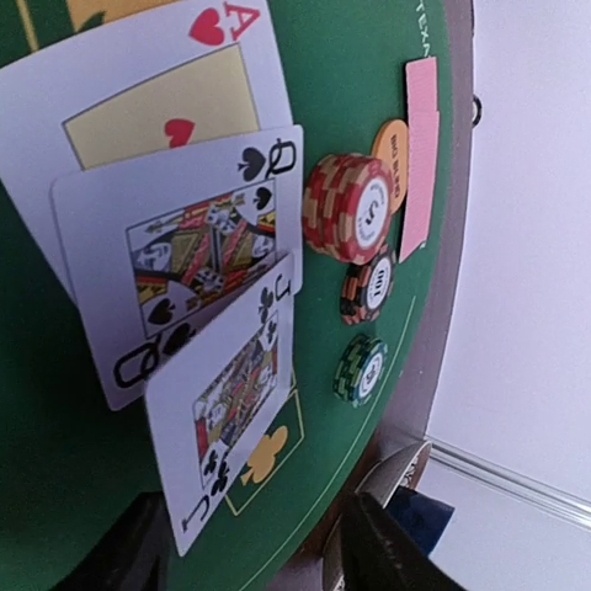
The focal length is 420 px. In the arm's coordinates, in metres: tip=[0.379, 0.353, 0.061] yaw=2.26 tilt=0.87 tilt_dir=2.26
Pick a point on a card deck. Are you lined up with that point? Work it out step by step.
Card deck: at (166, 230)
Where the gripper would land if lowered vertically: (144, 438)
Error right in the image: about 0.015 m
Error up in the image: about 0.060 m
Image right, in the arm's axes = (cos(yaw), sin(yaw)) = (cos(2.26), sin(2.26)) = (-0.636, 0.772)
Image up, in the arm's axes = (-sin(yaw), cos(yaw)) = (-0.772, -0.636)
Move = error right * image right + error up * image up = 0.015 * (-0.636, 0.772) + 0.060 * (-0.772, -0.636) = (-0.056, -0.027) m
Goal = tip + move = (0.379, 0.353) + (-0.056, -0.027) = (0.323, 0.326) m
Distance to move = sqrt((-0.056)^2 + (-0.027)^2) = 0.062 m
Lined up (within 0.02 m)? 0.062 >= 0.02, so no
